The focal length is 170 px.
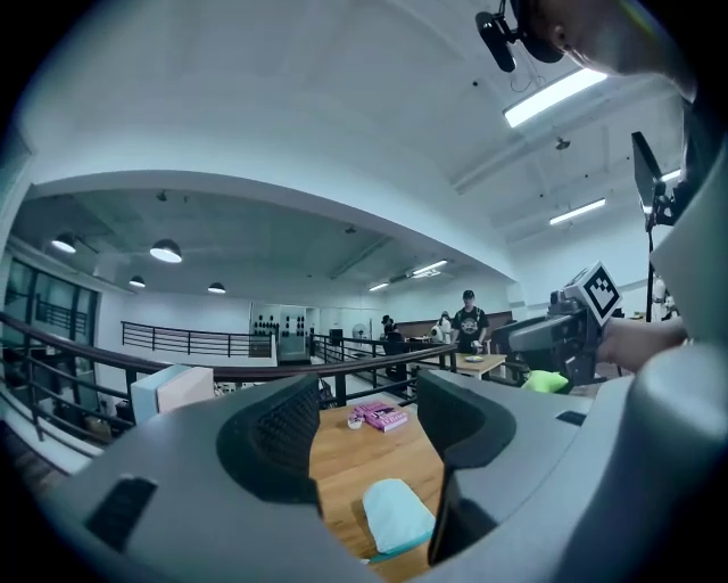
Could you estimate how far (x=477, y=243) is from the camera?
2.478 meters

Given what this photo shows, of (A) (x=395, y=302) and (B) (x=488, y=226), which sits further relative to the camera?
(A) (x=395, y=302)

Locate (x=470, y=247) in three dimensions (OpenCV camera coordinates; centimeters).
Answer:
(154.5, -63.2, 227.7)

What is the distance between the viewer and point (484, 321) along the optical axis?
217.8 centimetres

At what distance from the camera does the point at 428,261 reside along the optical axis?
494.7 cm

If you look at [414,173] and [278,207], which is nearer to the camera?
[414,173]

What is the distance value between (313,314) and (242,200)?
14.006ft

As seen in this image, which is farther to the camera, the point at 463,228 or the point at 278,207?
the point at 278,207

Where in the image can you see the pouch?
[398, 515]

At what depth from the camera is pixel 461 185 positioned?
7.826 ft

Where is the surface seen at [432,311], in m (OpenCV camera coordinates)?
(2.190, 0.688, 5.375)

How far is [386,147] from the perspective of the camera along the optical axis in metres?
1.770

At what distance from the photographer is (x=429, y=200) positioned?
6.434 ft

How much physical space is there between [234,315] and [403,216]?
5571 millimetres

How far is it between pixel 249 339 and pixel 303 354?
75.99 inches

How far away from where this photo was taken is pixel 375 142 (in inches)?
66.75

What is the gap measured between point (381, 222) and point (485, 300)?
436.0 centimetres

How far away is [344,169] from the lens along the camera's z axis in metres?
1.327
